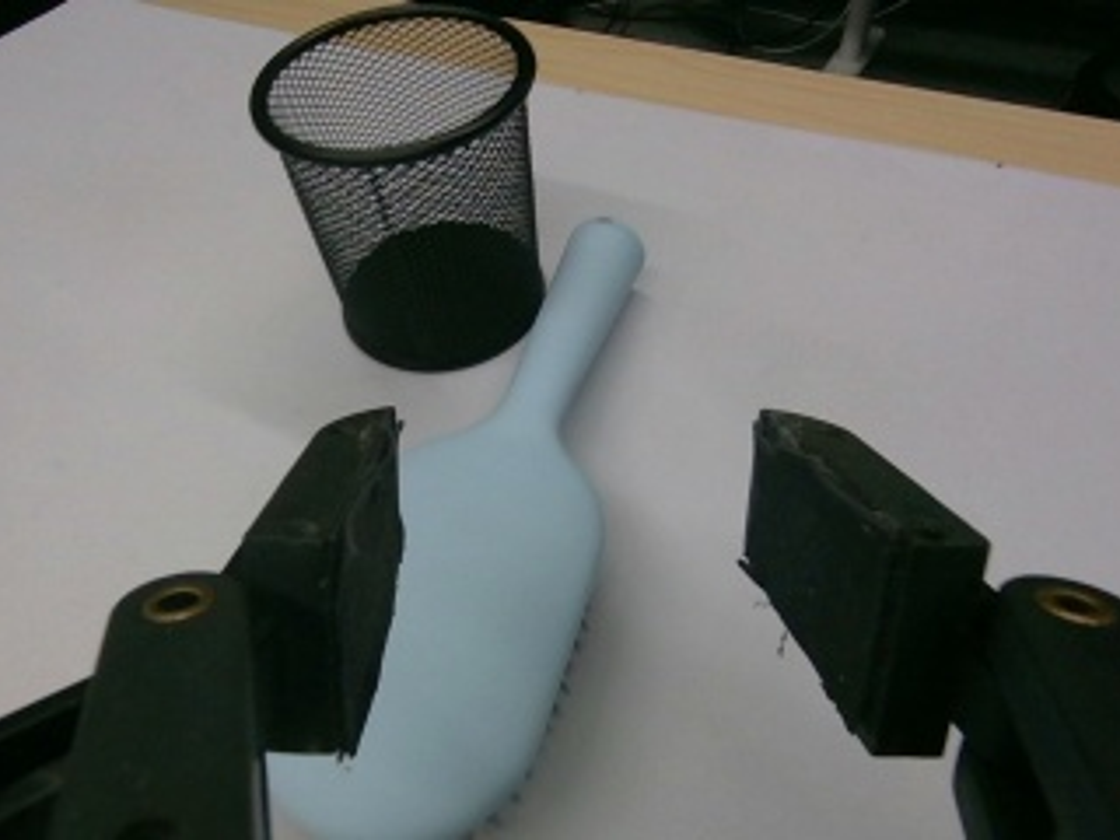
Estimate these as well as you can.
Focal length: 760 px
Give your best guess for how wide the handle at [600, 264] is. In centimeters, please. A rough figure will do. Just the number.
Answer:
2
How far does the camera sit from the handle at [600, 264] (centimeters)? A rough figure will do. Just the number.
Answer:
28
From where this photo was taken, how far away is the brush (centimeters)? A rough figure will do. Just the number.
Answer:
21
